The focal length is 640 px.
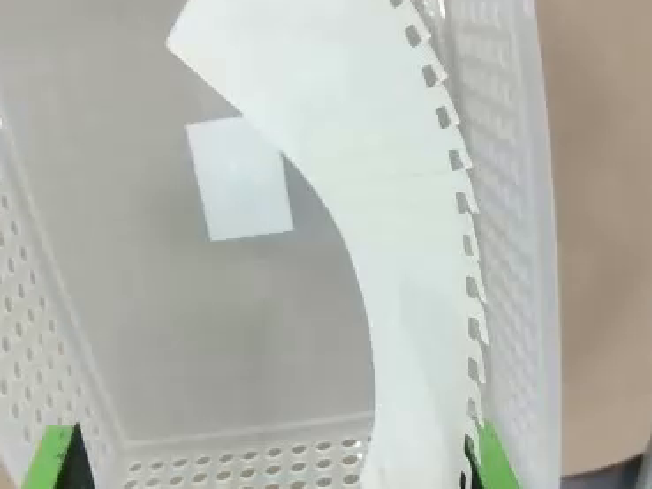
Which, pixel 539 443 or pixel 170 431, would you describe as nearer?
pixel 539 443

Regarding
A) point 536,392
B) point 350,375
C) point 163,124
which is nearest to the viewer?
point 536,392

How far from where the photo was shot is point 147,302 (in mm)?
279

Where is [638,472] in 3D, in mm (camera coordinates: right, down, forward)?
(724, 515, 1294)

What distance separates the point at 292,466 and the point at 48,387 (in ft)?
0.387

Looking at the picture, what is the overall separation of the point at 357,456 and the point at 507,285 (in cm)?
11.2

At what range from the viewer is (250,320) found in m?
0.284

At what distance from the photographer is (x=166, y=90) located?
24.4cm

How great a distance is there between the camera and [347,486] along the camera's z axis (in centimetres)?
27.6

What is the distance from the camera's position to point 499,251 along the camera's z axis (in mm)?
244

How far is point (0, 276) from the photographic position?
0.780 feet

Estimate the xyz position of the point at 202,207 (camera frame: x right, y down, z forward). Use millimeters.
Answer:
(-51, -15, 263)

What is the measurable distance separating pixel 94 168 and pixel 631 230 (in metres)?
0.238

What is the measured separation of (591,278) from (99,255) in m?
0.221

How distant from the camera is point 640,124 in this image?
0.255m

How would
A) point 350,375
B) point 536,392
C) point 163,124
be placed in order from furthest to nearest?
1. point 350,375
2. point 163,124
3. point 536,392

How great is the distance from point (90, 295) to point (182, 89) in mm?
104

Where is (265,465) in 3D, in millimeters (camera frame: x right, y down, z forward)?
(-28, 105, 292)

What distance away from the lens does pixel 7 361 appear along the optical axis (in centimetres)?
23.1

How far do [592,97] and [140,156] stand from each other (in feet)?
0.622

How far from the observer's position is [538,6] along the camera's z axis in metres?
0.234

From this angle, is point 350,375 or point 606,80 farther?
point 350,375

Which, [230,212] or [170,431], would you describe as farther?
[170,431]
